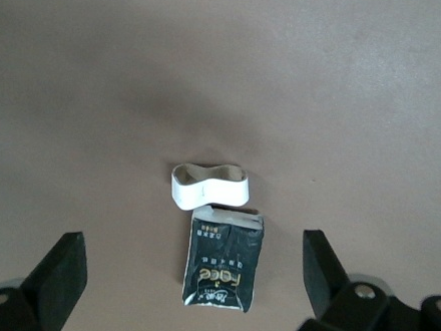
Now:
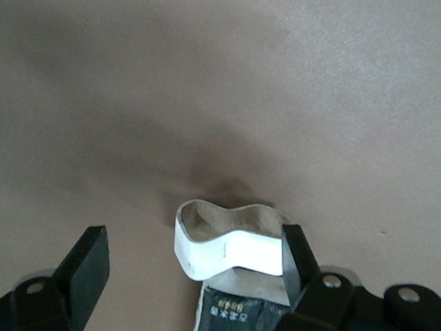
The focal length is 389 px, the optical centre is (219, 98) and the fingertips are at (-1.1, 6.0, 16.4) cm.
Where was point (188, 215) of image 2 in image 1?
[180, 174]
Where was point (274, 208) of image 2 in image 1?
[238, 166]
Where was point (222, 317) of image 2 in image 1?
[204, 236]
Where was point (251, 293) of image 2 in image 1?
[223, 221]
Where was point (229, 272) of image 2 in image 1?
[208, 208]
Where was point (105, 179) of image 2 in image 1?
[124, 152]
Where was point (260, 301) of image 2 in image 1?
[228, 225]
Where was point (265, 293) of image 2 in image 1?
[232, 221]
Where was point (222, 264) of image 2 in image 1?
[202, 201]
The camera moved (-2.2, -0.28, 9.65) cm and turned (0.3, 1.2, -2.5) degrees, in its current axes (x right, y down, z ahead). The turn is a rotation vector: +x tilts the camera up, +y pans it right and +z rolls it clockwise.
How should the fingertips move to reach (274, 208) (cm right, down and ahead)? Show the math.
Match in image 1: (238, 166)
Lens distortion: small
Corrected for the turn = (238, 166) rotated by (-0.3, -1.2, 2.5) degrees = (227, 169)
Shift in x = 227 − 274 = -47 px
Pixels from centre = 227 − 219 = 8 px
Depth = (focal length × move right − pixels from centre × move ahead) ÷ shift = (389 × (-2.2) − 8 × 9.65) ÷ (-47) = (-855.8 − 77.2) ÷ (-47) = -933 ÷ (-47) = 19.9 cm
Right of the camera = (x − centre x) × depth ÷ focal length = (274 − 219) × 19.9 ÷ 389 = 2.8 cm
Down from the camera = (y − centre y) × depth ÷ focal length = (208 − 98) × 19.9 ÷ 389 = 5.6 cm
From the fingertips = (right, down, depth) − fingertips = (2.8, 5.6, 19.9) − (-1.1, 6.0, 16.4) = (3.9, -0.4, 3.5) cm
Is that point where the fingertips would close? no
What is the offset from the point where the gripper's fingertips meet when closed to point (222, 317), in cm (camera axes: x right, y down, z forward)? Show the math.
Match in image 1: (204, 236)
Lens distortion: small
Corrected for the turn = (204, 236) rotated by (-0.3, -1.2, 2.5) degrees = (190, 237)
Shift in y = 237 − 317 = -80 px
Pixels from centre = 237 − 98 = 139 px
Depth = (focal length × move down − pixels from centre × move ahead) ÷ shift = (389 × (-0.28) − 139 × 9.65) ÷ (-80) = (-108.92 − 1341.35) ÷ (-80) = -1450.27 ÷ (-80) = 18.1 cm
Right of the camera = (x − centre x) × depth ÷ focal length = (222 − 219) × 18.1 ÷ 389 = 0.1 cm
Down from the camera = (y − centre y) × depth ÷ focal length = (317 − 98) × 18.1 ÷ 389 = 10.2 cm
From the fingertips = (right, down, depth) − fingertips = (0.1, 10.2, 18.1) − (-1.1, 6.0, 16.4) = (1.2, 4.2, 1.7) cm
Is that point where the fingertips would close? no
